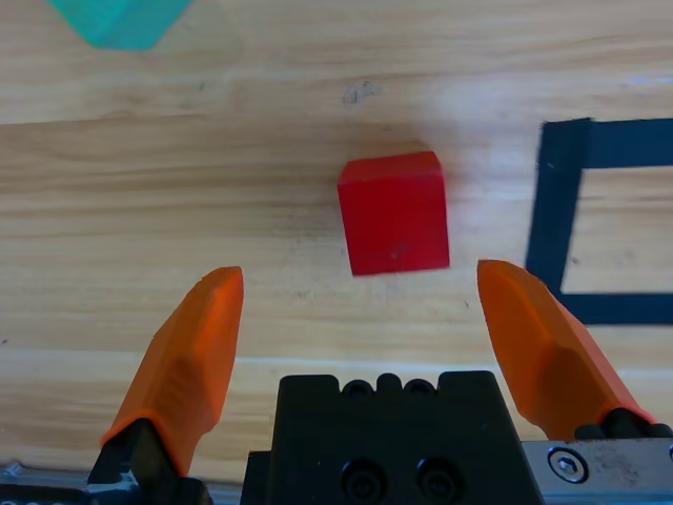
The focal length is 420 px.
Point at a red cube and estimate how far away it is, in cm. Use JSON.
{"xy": [391, 195], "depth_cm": 15.4}
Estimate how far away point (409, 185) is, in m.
0.152
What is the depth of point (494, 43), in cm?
16.4
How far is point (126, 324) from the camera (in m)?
0.249
